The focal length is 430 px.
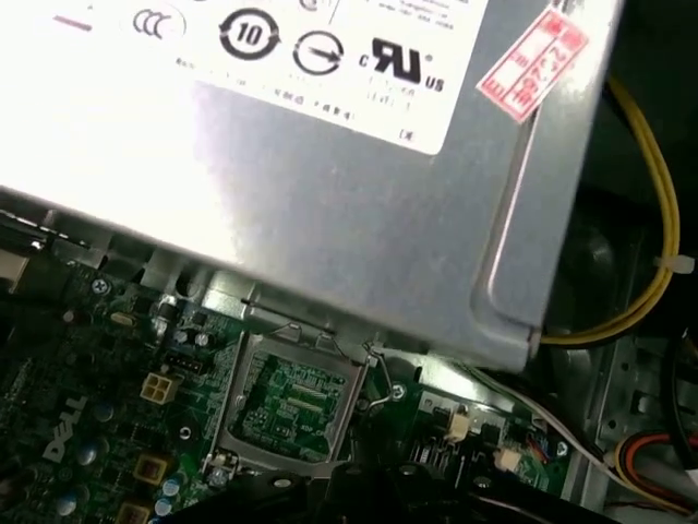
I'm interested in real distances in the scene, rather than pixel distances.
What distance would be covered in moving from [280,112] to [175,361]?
0.156 metres

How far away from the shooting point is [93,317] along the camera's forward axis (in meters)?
0.182

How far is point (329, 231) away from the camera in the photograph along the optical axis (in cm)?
4.7

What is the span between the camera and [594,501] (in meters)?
0.185

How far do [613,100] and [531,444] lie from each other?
13.7 centimetres

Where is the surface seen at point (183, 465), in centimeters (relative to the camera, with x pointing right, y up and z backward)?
(-6.8, -8.1, -17.4)

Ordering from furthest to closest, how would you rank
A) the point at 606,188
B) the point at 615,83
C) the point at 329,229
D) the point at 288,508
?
the point at 606,188
the point at 615,83
the point at 288,508
the point at 329,229

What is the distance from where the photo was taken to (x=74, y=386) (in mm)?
177

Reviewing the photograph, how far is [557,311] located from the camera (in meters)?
0.203

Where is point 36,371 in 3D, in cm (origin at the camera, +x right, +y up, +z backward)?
(-13.0, -4.3, -17.7)

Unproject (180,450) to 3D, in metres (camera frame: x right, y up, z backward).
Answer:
(-0.069, -0.075, -0.175)

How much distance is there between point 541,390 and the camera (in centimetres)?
18.8

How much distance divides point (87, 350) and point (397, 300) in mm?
180

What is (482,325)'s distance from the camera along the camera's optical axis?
46 millimetres

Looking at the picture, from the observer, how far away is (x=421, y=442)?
0.584ft

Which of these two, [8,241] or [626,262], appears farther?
[626,262]

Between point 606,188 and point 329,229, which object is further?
point 606,188

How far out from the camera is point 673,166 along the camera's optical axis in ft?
0.542

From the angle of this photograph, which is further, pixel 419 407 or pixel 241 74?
pixel 419 407

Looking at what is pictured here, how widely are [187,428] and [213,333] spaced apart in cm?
4.0

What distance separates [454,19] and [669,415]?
0.136 meters

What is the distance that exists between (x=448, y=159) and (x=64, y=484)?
20.1cm

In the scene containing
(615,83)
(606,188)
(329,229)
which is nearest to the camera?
(329,229)
